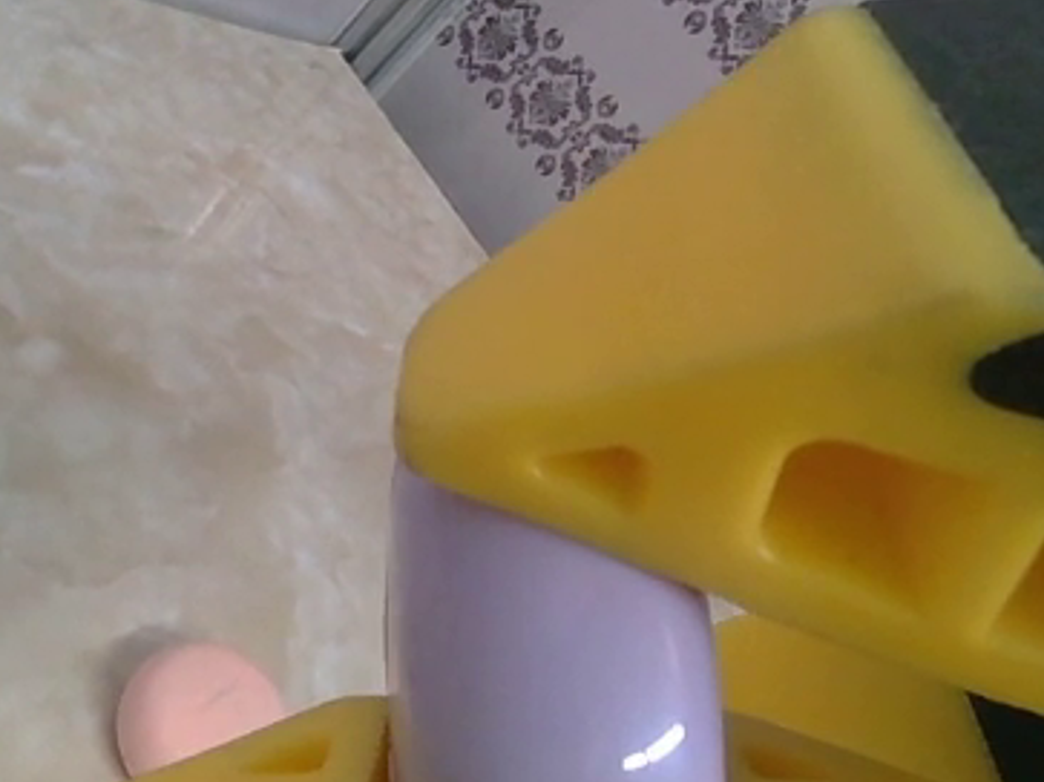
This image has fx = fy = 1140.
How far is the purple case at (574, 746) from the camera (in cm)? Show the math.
Real size ≈ 2.1 cm
Endpoints: (392, 746), (726, 746)
Apparent size = 726 - 392 = 334 px
Depth = focal length · real size / apparent size = 1140 · 2.1 / 334 = 7.2 cm
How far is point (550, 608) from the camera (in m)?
0.067
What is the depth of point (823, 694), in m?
0.119
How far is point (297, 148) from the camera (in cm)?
59.9
